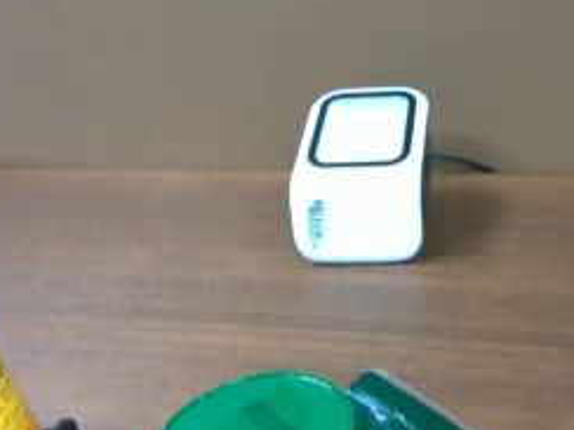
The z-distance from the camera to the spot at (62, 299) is fifty-six centimetres.
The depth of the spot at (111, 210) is sixty-eight centimetres.
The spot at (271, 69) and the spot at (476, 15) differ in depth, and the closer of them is the spot at (476, 15).
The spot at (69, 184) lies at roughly seventy-six centimetres from the camera.
